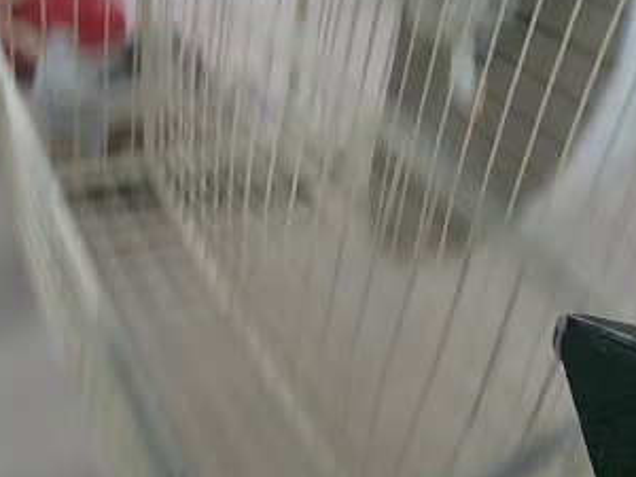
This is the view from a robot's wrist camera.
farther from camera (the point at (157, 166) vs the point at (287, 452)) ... point at (157, 166)
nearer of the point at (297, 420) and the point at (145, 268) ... point at (297, 420)
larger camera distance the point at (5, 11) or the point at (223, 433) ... point at (5, 11)
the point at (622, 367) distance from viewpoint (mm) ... 93
